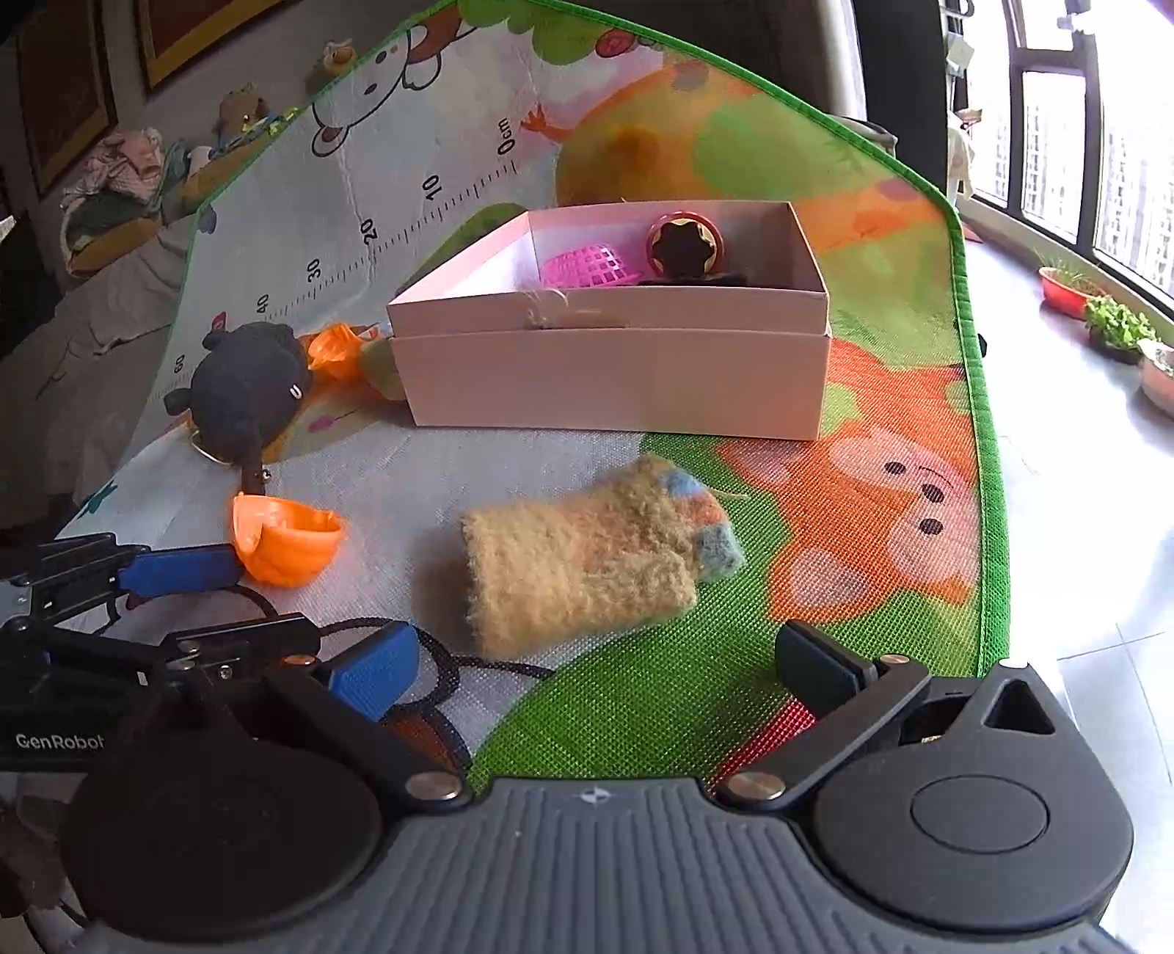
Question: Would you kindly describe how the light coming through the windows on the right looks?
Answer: Very bright and overexposed

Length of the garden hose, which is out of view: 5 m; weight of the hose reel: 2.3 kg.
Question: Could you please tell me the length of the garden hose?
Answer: The garden hose is 5 m long.

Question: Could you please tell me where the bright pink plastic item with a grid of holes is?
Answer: In the open cardboard box

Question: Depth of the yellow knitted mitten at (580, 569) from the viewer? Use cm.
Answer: 16.2

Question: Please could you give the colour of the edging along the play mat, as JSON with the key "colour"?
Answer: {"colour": "green"}

